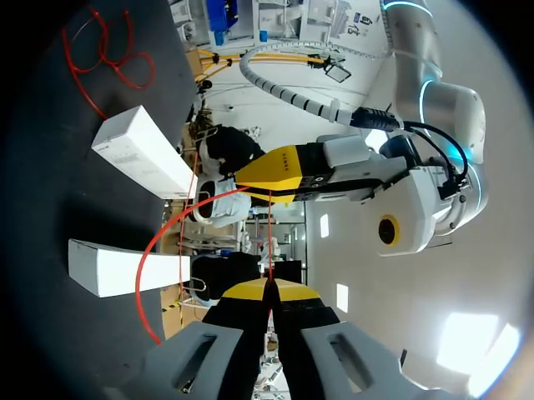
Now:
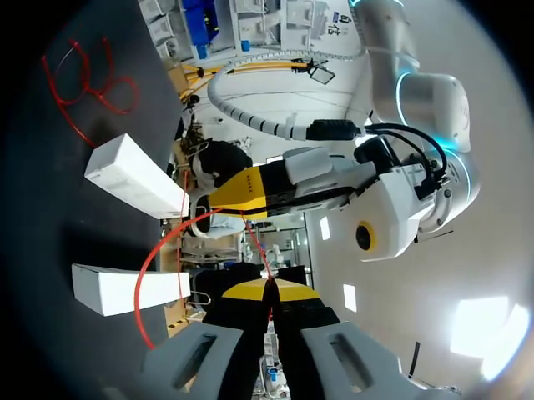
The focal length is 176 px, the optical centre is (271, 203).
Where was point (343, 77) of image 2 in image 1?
[358, 77]
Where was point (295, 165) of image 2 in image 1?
[335, 149]
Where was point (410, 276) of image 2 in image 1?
[404, 282]
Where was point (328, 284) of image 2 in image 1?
[322, 282]
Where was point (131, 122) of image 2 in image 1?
[145, 98]
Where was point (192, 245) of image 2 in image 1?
[191, 230]
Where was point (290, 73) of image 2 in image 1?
[306, 68]
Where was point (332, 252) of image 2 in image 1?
[330, 250]
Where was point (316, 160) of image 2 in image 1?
[354, 147]
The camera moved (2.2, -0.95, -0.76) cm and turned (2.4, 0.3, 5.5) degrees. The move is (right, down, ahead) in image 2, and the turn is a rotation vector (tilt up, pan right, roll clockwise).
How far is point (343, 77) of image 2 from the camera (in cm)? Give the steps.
Same point in image 1: (358, 77)
Lens distortion: too large to triangulate
Depth by eye ≈ 191.6 cm
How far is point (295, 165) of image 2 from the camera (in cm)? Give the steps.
Same point in image 1: (335, 149)
Lens distortion: too large to triangulate
Depth by eye ≈ 11.8 cm
